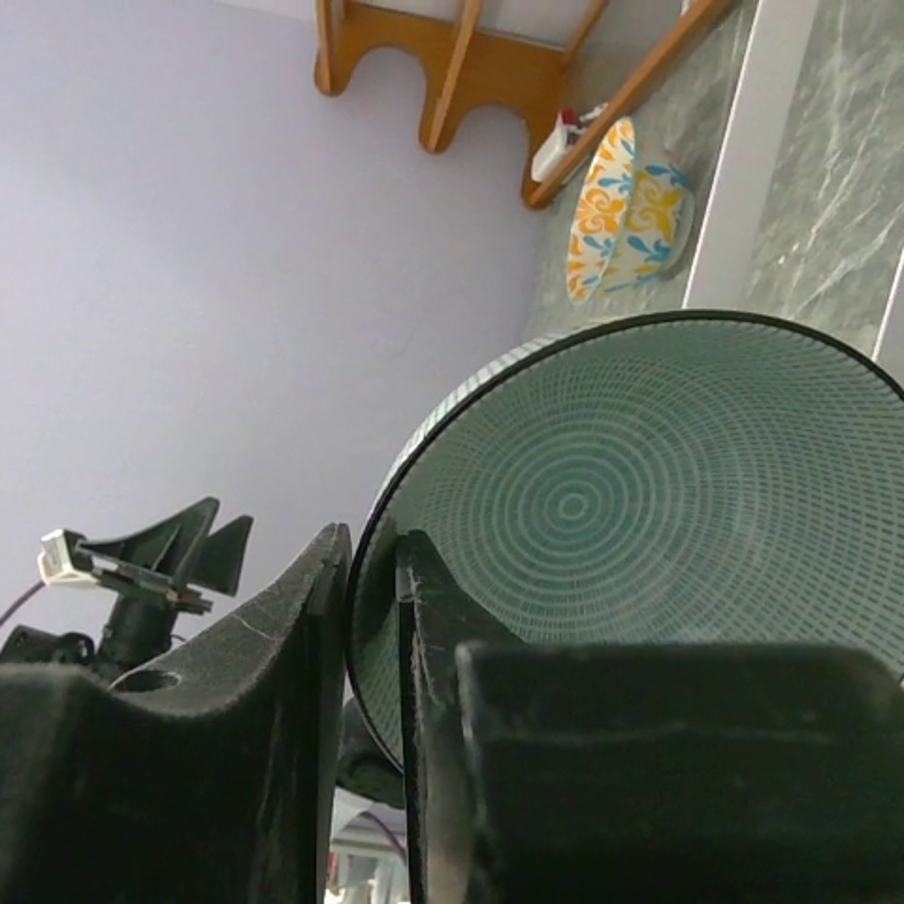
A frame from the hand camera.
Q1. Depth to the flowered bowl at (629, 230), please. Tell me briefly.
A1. Somewhere near 0.438m.

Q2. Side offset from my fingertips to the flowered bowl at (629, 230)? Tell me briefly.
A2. Best guess: 0.136m right.

